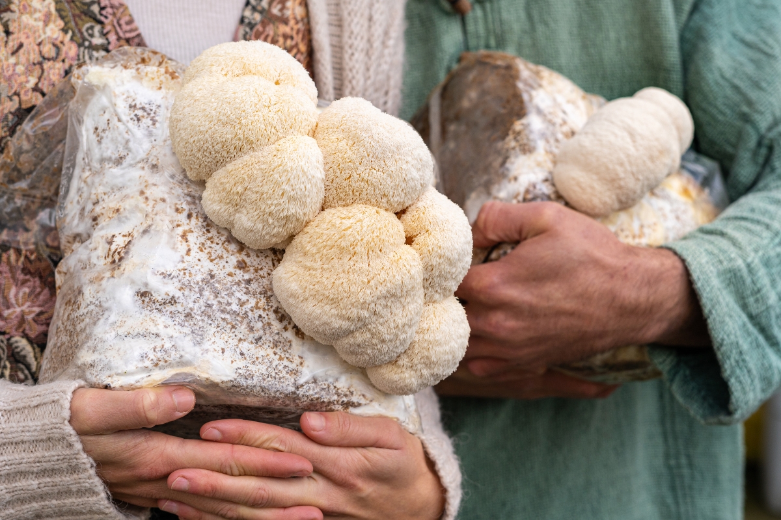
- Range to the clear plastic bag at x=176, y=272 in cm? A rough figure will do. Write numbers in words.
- forty-four centimetres
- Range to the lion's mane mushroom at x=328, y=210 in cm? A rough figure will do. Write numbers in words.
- forty-three centimetres
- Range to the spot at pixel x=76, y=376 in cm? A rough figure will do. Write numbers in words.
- forty-three centimetres
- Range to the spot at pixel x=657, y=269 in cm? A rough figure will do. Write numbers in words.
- sixty-one centimetres
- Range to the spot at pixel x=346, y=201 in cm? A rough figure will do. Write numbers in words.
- forty-three centimetres
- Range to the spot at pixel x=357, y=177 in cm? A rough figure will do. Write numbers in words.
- forty-two centimetres
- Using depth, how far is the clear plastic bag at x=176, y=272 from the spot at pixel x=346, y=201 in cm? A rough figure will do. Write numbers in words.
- ten centimetres
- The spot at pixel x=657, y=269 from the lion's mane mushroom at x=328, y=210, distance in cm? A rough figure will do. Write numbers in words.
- twenty-nine centimetres
